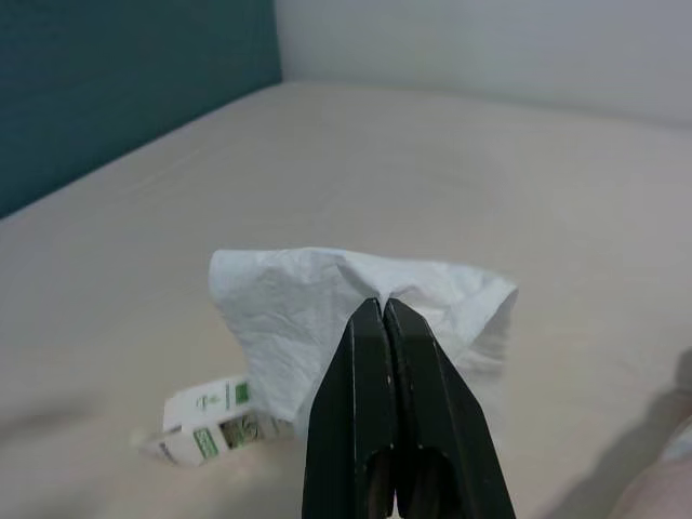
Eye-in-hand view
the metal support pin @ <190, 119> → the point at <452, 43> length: Not found.
